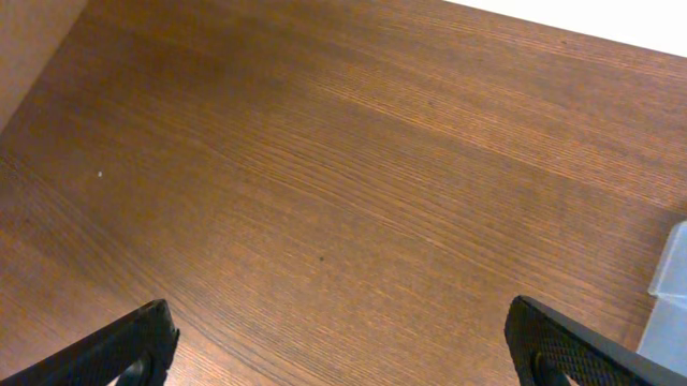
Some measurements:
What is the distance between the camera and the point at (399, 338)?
0.297 m
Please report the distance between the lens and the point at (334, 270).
0.321 m
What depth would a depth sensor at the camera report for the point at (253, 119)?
0.379 m
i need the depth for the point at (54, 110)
0.432 m
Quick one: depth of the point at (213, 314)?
0.329 m
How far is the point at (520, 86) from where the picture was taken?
0.339 m
